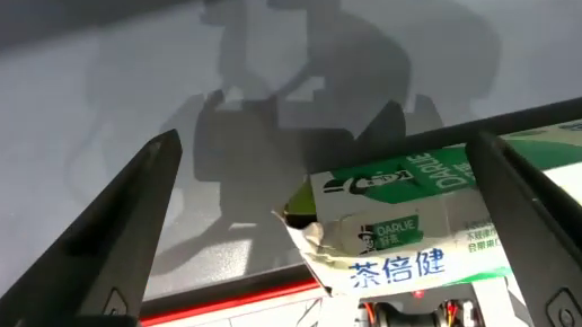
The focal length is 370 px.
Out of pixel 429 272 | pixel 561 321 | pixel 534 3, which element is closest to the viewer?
pixel 561 321

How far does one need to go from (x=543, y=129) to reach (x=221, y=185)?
0.15m

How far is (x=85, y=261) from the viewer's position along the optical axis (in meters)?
0.08

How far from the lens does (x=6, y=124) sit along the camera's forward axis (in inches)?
7.30

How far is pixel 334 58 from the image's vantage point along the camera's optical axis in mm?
176

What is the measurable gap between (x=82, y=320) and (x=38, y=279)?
0.02 m

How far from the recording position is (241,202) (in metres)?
0.18

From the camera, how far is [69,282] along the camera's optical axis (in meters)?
0.07

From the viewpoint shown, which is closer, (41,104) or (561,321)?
(561,321)

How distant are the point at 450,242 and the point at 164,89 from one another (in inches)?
5.65

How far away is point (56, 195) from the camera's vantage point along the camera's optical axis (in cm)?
18.5

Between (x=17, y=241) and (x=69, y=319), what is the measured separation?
155 millimetres

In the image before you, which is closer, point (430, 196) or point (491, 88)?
point (430, 196)

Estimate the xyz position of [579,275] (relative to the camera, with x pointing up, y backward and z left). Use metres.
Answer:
(-0.022, -0.072, -0.057)

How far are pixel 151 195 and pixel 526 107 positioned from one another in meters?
0.17

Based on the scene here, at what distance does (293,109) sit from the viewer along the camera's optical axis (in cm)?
17.8

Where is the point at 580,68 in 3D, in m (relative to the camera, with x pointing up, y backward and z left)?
(0.045, -0.169, -0.136)

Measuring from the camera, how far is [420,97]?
0.17 meters

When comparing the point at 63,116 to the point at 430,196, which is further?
the point at 63,116

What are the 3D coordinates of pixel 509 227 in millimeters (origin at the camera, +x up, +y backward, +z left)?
(-18, -100, -60)

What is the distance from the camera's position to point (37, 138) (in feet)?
0.61

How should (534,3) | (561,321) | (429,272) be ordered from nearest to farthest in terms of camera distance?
(561,321) → (429,272) → (534,3)

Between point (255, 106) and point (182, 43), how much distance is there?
0.05m
